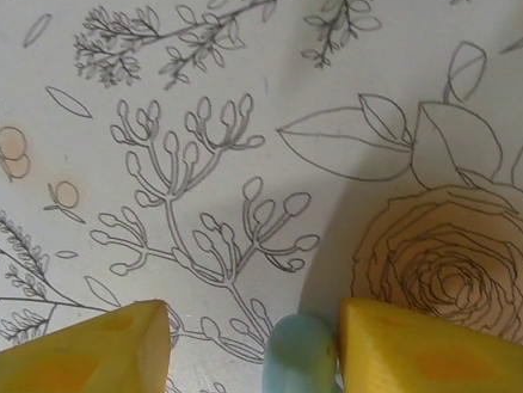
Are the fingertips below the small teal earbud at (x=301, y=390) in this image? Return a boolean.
false
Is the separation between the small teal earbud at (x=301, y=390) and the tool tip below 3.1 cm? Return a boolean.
true
